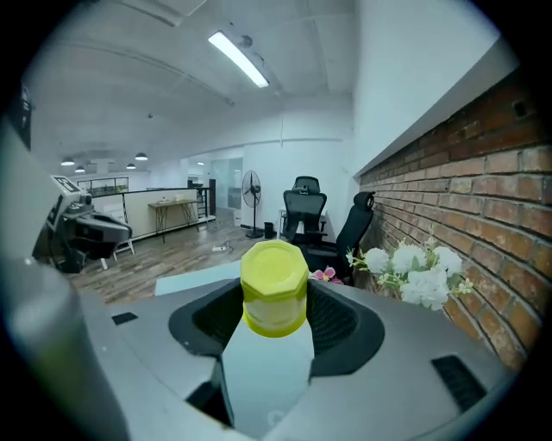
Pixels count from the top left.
How far from the camera would you say the spot at pixel x=221, y=273 is?

Roughly 0.51m from the viewpoint.

Is the spot at pixel x=264, y=193 nearer the camera than the spot at pixel x=331, y=119, or is it the reverse?

Should be the spot at pixel x=331, y=119.

What distance separates the spot at pixel x=180, y=182 from the camera?

I'd estimate 4.16m.

what's the real distance the spot at pixel x=331, y=119 to the spot at pixel x=189, y=223

4.11m or so.

the depth at the spot at pixel x=211, y=155?

That's 3.64m.

